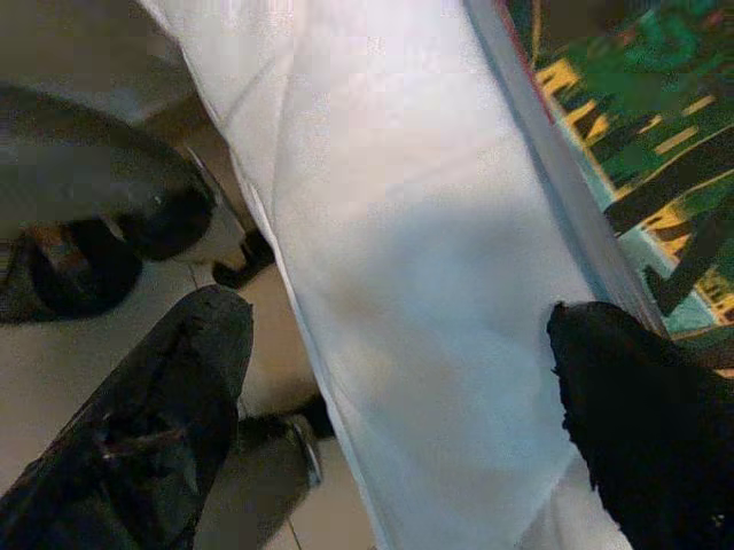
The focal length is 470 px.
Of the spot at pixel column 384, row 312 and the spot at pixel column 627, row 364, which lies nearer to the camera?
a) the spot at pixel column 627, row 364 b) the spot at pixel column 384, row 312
a) the spot at pixel column 627, row 364

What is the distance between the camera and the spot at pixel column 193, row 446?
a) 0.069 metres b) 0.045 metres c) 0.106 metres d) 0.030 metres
a) 0.069 metres

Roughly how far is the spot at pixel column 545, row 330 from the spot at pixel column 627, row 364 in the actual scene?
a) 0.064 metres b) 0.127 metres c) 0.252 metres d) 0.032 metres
d) 0.032 metres

